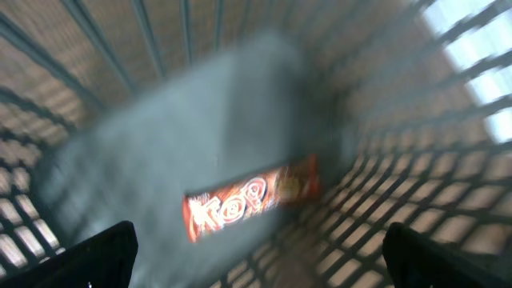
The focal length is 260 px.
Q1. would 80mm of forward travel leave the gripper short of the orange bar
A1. yes

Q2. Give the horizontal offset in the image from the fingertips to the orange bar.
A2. 6mm left or so.

